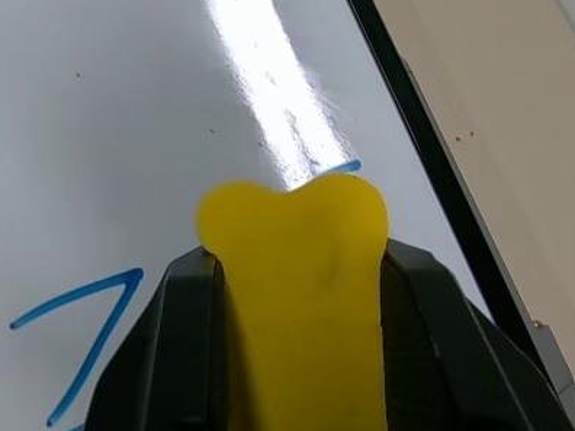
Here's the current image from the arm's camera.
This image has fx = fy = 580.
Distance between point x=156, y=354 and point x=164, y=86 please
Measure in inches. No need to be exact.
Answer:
Approximately 3 inches.
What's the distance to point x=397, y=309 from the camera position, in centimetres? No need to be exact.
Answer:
I'd say 8 centimetres.
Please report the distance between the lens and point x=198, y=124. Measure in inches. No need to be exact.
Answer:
That's 5 inches.
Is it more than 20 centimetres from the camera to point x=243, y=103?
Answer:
No
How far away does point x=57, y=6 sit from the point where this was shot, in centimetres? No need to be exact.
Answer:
It's roughly 13 centimetres from the lens.
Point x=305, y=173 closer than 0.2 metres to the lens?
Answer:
Yes
